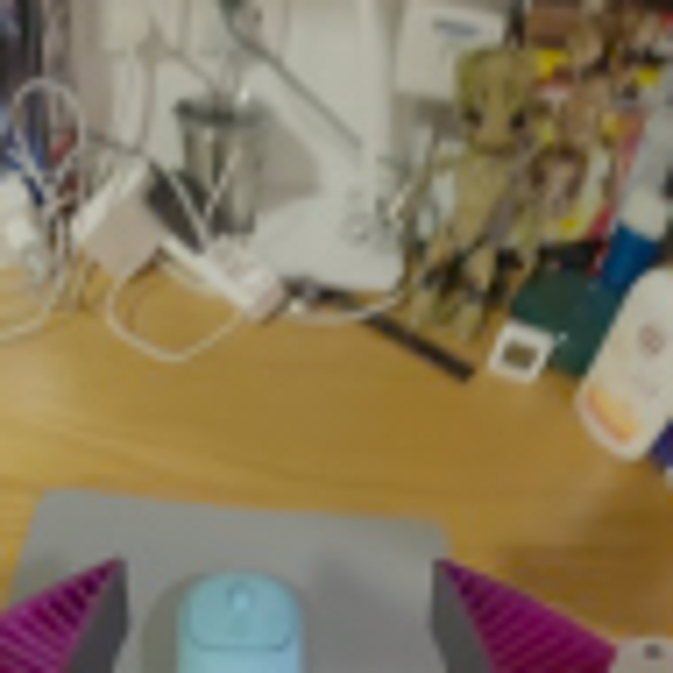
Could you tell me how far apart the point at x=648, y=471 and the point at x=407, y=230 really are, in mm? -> 308 mm
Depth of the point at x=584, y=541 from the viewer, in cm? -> 39.4 cm
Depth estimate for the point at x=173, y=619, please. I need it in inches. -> 12.4 in
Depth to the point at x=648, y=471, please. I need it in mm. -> 450 mm
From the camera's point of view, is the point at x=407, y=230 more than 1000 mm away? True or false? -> false
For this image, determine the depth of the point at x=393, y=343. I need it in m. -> 0.523 m
